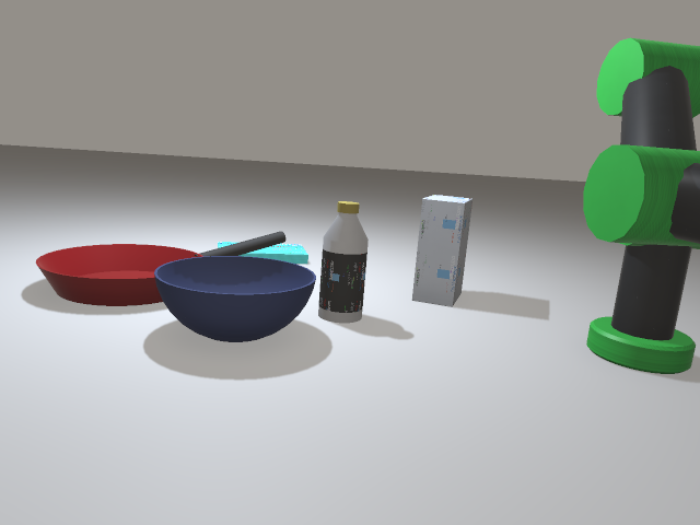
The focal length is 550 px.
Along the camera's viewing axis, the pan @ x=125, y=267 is 942mm out.
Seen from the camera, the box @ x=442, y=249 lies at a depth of 877mm.
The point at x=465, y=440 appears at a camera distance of 484mm.
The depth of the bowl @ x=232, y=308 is 606mm.
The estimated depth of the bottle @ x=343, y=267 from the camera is 753mm.
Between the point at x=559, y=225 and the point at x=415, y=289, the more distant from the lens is the point at x=559, y=225.
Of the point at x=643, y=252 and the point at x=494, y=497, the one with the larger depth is the point at x=643, y=252.
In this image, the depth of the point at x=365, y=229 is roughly 1626mm.
